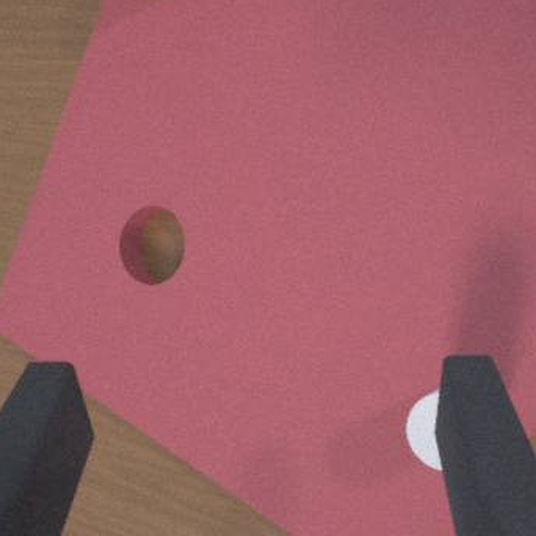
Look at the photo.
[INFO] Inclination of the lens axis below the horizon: 64°
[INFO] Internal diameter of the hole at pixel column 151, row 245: 27 mm
